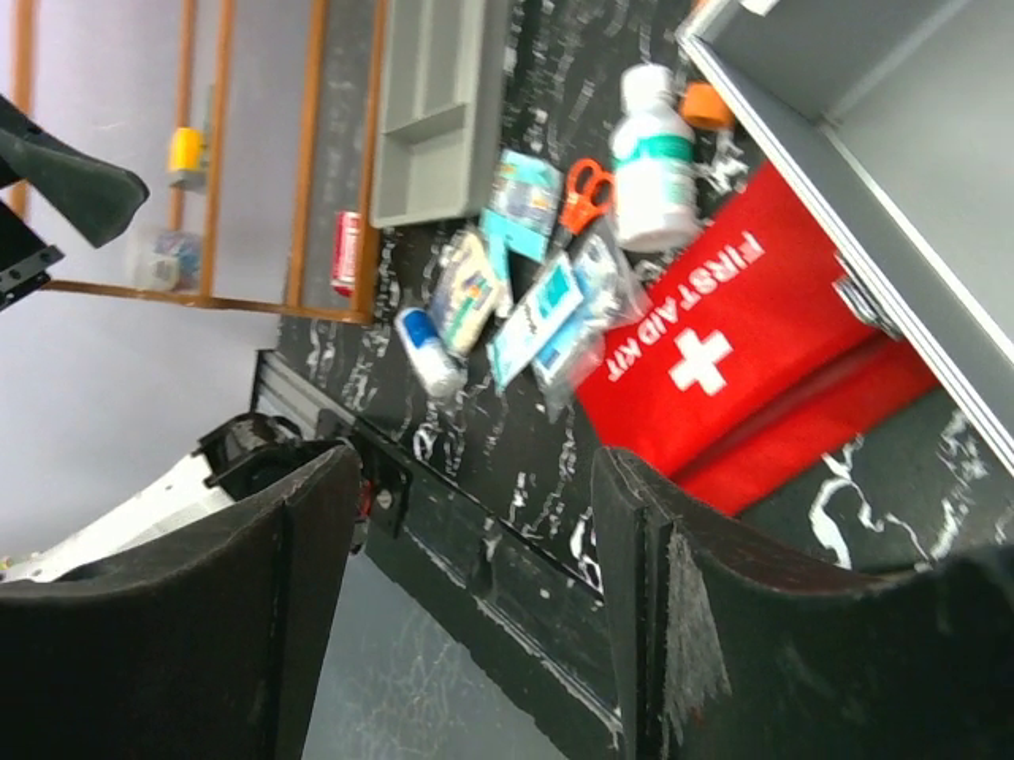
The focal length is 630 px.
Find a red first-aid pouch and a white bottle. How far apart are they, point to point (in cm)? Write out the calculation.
Red first-aid pouch: at (748, 323), depth ~ 30.9 cm
White bottle: at (653, 141), depth ~ 34.1 cm
Difference across the image ~ 11.1 cm
Depth difference = 34.1 - 30.9 = 3.2 cm
Total distance = sqrt(difference across the image**2 + depth difference**2) = sqrt(11.1**2 + 3.2**2) = 11.6 cm
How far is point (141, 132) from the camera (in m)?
0.703
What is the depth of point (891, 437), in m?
0.285
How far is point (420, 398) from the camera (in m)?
0.575
